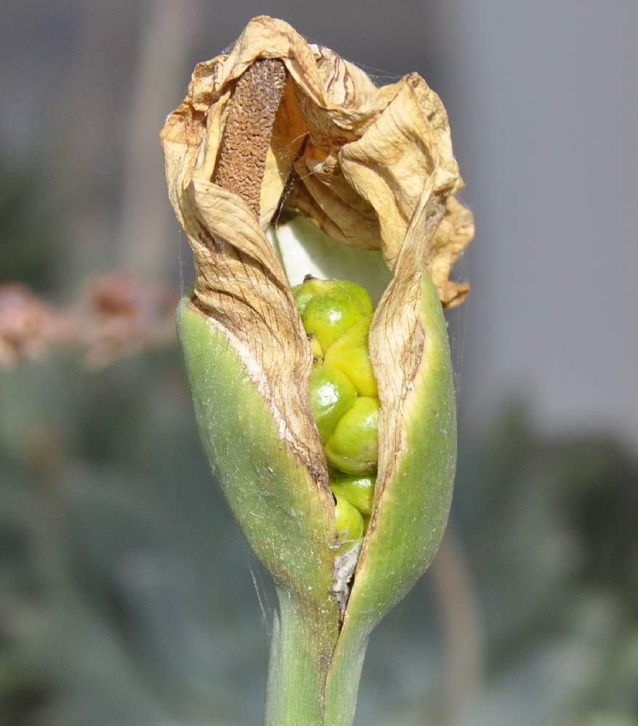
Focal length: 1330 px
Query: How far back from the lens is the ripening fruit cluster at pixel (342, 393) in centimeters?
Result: 20.1cm
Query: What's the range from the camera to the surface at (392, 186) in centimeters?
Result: 21.2cm
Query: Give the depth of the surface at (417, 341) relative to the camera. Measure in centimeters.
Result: 20.0cm
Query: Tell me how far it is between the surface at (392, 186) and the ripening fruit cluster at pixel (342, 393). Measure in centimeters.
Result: 3.5cm
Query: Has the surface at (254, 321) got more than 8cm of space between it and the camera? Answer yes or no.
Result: yes
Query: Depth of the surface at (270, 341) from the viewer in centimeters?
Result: 20.0cm
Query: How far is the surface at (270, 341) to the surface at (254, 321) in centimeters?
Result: 0.4cm
